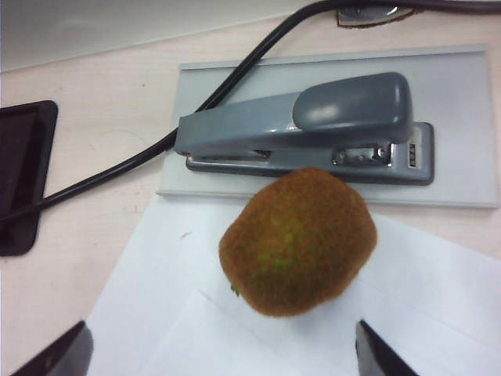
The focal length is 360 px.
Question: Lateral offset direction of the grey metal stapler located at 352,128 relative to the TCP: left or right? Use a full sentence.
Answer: Measured against the claw, the grey metal stapler located at 352,128 lies right.

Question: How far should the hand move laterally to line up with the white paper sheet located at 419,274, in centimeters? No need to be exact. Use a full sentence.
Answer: For the fingers to line up with the white paper sheet located at 419,274, the hand should shift 9 cm to the right.

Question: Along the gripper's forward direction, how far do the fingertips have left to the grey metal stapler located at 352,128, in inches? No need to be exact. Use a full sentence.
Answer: Looking down the gripper's axis, the fingertips are behind the grey metal stapler located at 352,128 by 3 in.

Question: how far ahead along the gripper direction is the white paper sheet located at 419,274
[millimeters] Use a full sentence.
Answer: In the pointing direction, the distance still to close between the jaws and the white paper sheet located at 419,274 is 64 mm.

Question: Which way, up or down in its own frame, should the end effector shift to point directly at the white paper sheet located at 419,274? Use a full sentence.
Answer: To aim directly at the white paper sheet located at 419,274, the end effector must shift, in its own frame, down.

